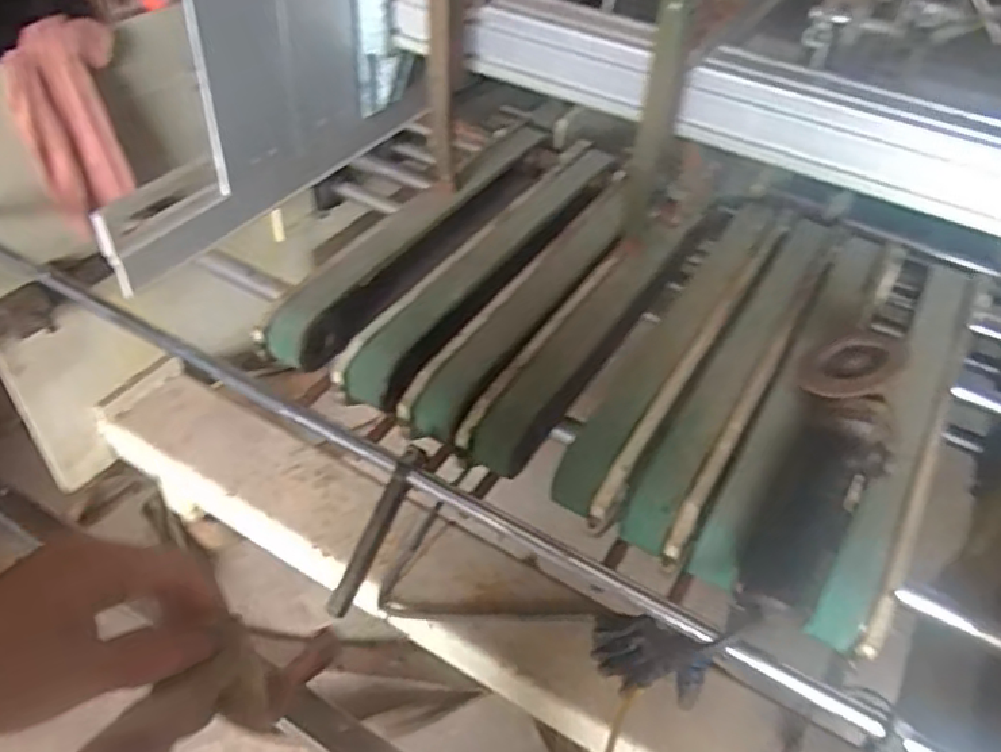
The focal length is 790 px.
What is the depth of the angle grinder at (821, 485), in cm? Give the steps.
Endpoints: (875, 332), (778, 609)
Actual size ≈ 25.1 cm
Size in the image = √((875 - 778)² + (609 - 332)²) = 293 px
Depth = focal length · actual size / size in the image = 790 · 25.1 / 293 = 67.7 cm
